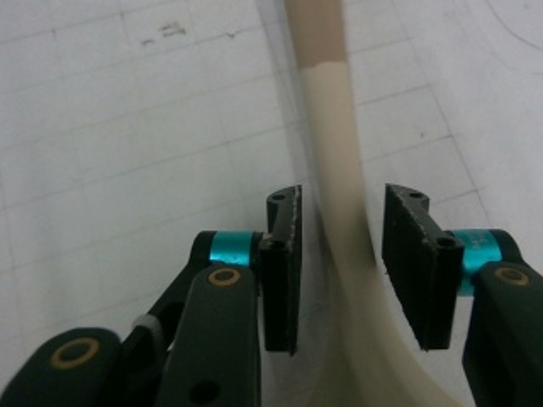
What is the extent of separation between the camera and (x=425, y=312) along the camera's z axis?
2.70 inches

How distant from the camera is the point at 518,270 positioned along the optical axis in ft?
0.20

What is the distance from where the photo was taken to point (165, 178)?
11.8cm

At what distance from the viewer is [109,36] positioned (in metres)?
0.13

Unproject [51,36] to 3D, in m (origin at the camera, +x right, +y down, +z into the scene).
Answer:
(-0.075, -0.057, 0.133)

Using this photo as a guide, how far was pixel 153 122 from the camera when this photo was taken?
12.3 centimetres

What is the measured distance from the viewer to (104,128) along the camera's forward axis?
123 millimetres

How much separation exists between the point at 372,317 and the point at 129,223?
77 mm

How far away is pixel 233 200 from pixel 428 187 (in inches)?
2.40

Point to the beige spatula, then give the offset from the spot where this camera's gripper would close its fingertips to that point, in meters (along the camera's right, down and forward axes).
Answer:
(336, 160), offset (0.001, -0.020, 0.004)

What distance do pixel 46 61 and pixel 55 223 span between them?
5.6cm

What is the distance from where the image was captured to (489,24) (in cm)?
12.4

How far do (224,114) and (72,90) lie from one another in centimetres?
5.1

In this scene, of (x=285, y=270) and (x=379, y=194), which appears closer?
(x=285, y=270)

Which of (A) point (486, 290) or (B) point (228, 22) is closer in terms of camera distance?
(A) point (486, 290)

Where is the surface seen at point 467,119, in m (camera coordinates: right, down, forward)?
(0.065, -0.028, 0.116)

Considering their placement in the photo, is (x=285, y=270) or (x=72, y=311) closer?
(x=285, y=270)

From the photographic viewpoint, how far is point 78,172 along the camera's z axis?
121mm
